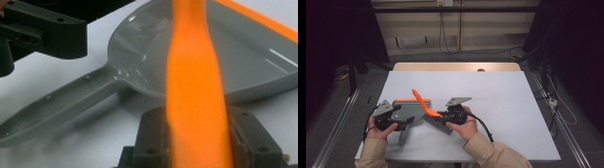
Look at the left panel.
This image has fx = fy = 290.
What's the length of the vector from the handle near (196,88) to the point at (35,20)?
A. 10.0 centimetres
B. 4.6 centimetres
A.

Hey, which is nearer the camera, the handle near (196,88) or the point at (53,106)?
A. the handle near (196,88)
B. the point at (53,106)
A.

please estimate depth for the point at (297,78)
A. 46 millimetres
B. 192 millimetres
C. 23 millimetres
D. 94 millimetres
B.

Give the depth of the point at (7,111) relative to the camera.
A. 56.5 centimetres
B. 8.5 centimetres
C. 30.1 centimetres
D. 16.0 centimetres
C.

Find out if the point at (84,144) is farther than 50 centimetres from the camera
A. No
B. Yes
A.

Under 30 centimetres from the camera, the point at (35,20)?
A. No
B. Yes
B.

